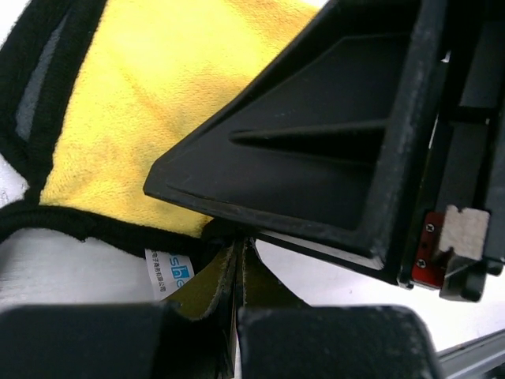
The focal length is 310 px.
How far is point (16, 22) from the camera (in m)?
0.119
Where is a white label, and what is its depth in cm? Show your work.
Location: (166, 273)
Edge pixels: (149, 275), (191, 265)
Apparent size = √((191 - 149)² + (275 - 265)²) = 43 px
Actual size ≈ 1.9 cm
Depth = focal length · actual size / apparent size = 310 · 1.9 / 43 = 13.7 cm
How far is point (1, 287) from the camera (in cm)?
11.2
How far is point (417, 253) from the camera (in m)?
0.084
